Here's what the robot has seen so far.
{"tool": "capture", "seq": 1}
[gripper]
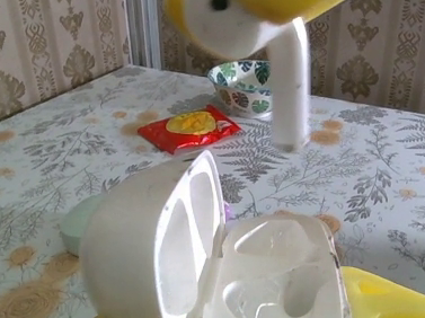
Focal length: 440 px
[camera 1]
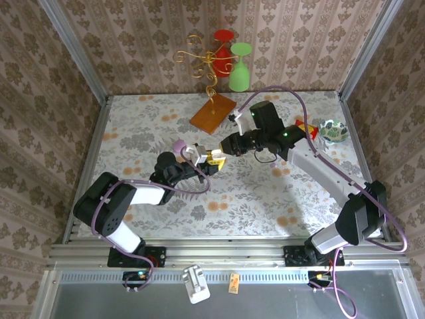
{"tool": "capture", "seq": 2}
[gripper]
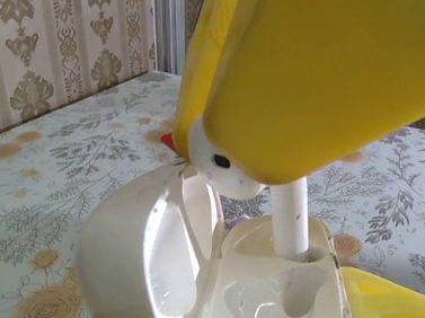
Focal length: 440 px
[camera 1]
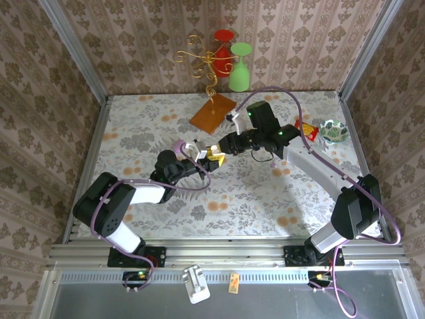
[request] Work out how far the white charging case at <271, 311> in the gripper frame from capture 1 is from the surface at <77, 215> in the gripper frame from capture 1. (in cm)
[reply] 36.4
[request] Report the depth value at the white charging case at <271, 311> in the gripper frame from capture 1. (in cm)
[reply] 6.1
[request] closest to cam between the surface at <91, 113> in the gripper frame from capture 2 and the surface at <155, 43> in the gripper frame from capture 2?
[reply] surface at <91, 113> in the gripper frame from capture 2
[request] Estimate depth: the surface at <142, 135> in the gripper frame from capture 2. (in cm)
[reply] 58.2
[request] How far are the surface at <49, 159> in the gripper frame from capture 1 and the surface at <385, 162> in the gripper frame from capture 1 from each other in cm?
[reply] 37.9
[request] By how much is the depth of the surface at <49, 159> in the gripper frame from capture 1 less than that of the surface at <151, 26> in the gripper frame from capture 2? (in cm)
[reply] 28.7
